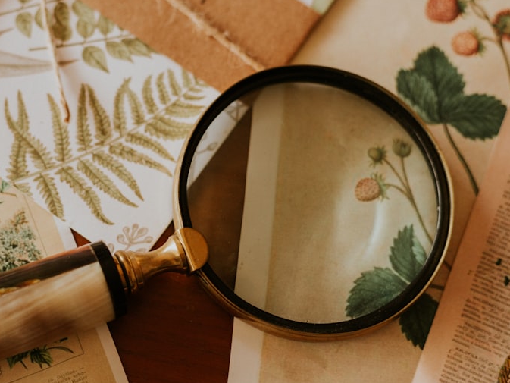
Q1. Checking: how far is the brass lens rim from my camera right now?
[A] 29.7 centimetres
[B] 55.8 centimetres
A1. A

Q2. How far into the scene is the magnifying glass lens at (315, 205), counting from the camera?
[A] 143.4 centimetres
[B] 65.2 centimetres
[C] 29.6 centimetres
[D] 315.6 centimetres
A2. C

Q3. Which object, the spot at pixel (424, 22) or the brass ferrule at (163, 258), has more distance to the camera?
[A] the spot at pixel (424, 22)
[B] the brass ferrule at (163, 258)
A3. A

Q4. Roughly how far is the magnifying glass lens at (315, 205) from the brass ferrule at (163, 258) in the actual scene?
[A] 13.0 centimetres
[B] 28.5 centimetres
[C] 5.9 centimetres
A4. C

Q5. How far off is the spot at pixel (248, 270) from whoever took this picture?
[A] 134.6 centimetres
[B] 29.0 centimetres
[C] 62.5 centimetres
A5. B

